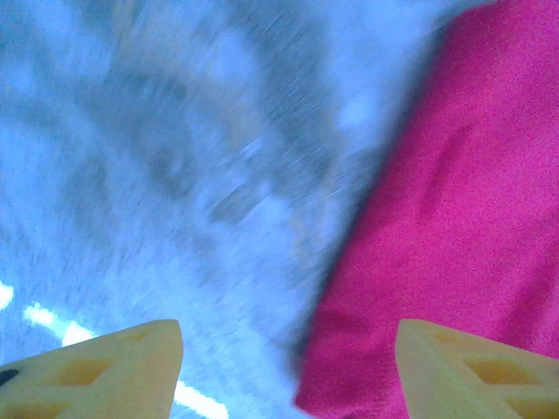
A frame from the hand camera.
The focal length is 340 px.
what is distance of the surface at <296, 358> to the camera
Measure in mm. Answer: 165mm
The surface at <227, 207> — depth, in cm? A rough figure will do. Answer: 13cm
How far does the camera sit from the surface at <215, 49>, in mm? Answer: 116mm
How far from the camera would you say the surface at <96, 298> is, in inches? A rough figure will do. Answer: 5in
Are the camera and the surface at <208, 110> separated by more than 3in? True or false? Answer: true
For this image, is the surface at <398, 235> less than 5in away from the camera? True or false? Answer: false
